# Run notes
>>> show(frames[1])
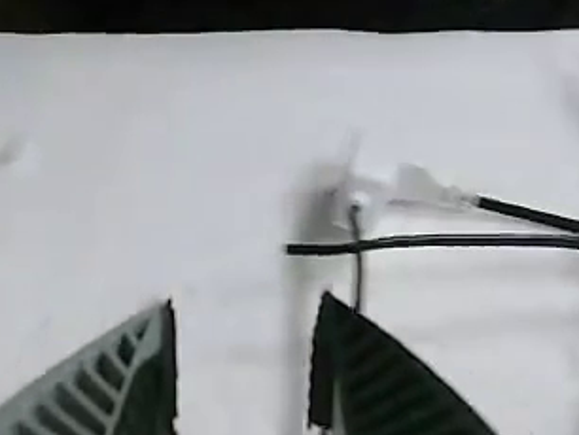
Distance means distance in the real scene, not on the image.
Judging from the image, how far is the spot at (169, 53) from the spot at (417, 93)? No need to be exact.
I get 113 millimeters.
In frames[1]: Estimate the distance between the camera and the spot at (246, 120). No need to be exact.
Looks like 360 millimeters.
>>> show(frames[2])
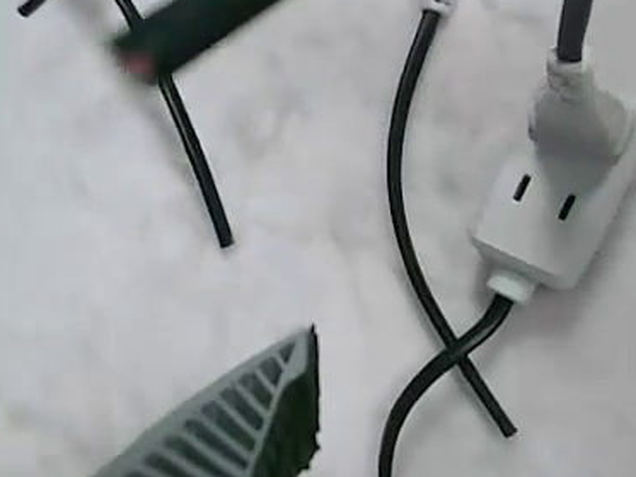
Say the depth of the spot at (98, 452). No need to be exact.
222 millimeters from the camera.
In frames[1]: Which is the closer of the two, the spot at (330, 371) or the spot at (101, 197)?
Should be the spot at (330, 371).
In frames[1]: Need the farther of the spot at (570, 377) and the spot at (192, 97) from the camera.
The spot at (192, 97) sits farther back.
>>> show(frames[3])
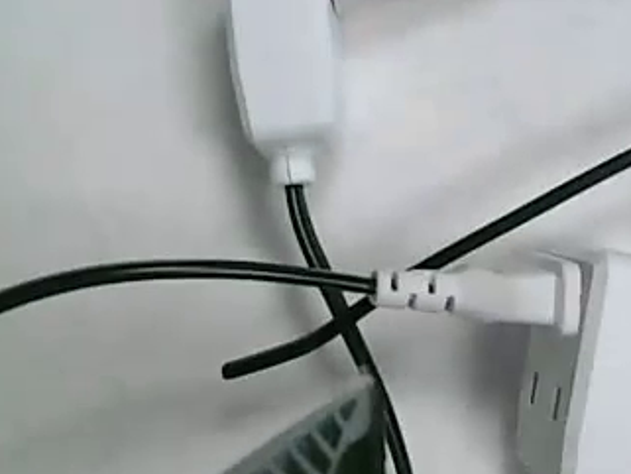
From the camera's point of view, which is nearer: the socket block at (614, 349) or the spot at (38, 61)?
The socket block at (614, 349) is closer.
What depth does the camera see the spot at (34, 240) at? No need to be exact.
I'd say 187 millimeters.
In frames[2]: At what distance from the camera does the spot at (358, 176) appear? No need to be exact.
I'd estimate 206 millimeters.
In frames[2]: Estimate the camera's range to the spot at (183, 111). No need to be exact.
The spot at (183, 111) sits about 213 millimeters away.
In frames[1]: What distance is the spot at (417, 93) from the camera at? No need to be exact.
Maybe 376 millimeters.
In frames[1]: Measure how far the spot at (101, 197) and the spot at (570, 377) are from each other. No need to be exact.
Close to 175 millimeters.
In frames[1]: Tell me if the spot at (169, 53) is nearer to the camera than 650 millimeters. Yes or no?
yes
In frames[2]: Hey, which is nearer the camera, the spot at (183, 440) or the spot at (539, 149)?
Going with the spot at (183, 440).
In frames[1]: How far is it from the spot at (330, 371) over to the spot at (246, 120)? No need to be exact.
I get 248 millimeters.
